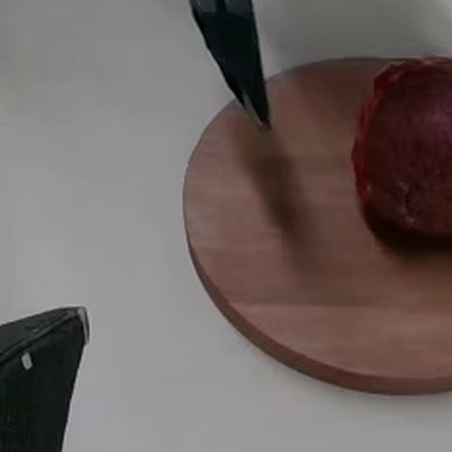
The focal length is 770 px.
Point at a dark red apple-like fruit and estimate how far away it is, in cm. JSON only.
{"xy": [447, 142], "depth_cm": 21.8}
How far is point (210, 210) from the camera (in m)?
0.256
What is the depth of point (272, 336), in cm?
23.1
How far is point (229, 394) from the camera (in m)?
0.230
